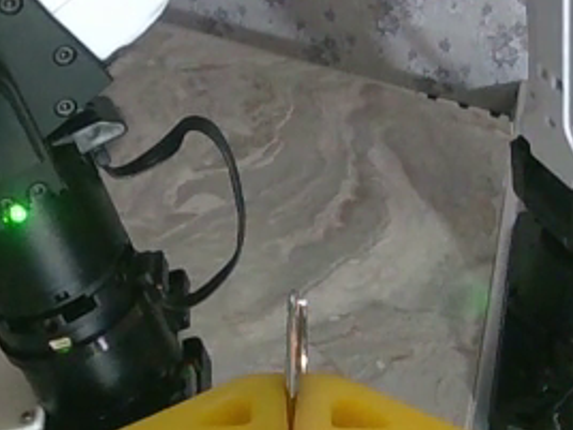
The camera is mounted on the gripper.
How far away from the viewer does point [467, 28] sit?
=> Looks like 0.781 m.
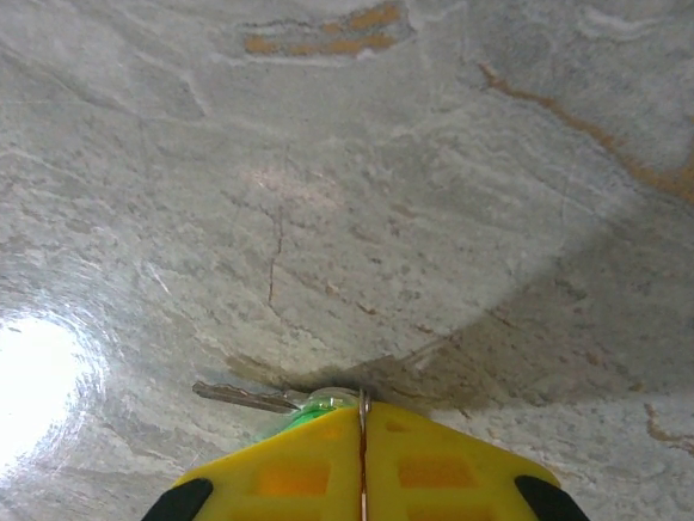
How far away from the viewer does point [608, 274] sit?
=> Looks like 0.070 m.
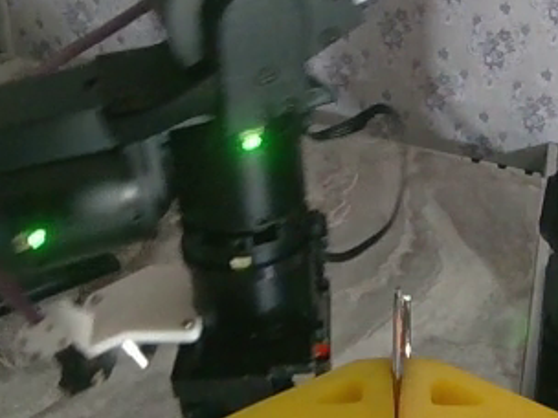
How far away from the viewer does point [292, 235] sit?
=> Looks like 0.304 m.
